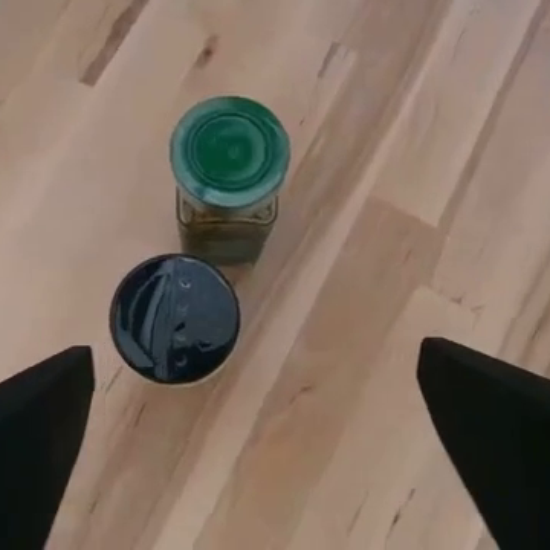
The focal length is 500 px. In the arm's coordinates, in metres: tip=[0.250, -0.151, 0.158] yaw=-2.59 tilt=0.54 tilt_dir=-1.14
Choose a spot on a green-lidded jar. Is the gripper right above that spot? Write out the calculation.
Green-lidded jar: at (228, 144)
Going straight down, the gripper lands at: (226, 369)
Offset right in the picture ~ 0.001 m
Offset up in the picture ~ 0.082 m
Picture right, in the arm's axes = (cos(yaw), sin(yaw)) = (cos(-2.59), sin(-2.59)) = (-0.852, -0.524)
Picture up, in the arm's axes = (-sin(yaw), cos(yaw)) = (0.524, -0.852)
Move = offset right * picture right + offset up * picture up = 0.001 * (-0.852, -0.524) + 0.082 * (0.524, -0.852) = (0.042, -0.070) m
Goal = tip + move = (0.250, -0.151) + (0.042, -0.070) = (0.292, -0.221) m
Distance to move = sqrt(0.042**2 + (-0.070)**2) = 0.082 m
Lined up (within 0.02 m)? 0.082 >= 0.02, so no
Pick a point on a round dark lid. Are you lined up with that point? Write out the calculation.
Round dark lid: at (174, 303)
Going straight down, the gripper lands at: (226, 369)
Offset right in the picture ~ -0.017 m
Offset up in the picture ~ 0.021 m
Picture right, in the arm's axes = (cos(yaw), sin(yaw)) = (cos(-2.59), sin(-2.59)) = (-0.852, -0.524)
Picture up, in the arm's axes = (-sin(yaw), cos(yaw)) = (0.524, -0.852)
Move = offset right * picture right + offset up * picture up = -0.017 * (-0.852, -0.524) + 0.021 * (0.524, -0.852) = (0.025, -0.009) m
Goal = tip + move = (0.250, -0.151) + (0.025, -0.009) = (0.275, -0.160) m
Distance to move = sqrt(0.025**2 + (-0.009)**2) = 0.027 m
Lined up (within 0.02 m)? 0.027 >= 0.02, so no
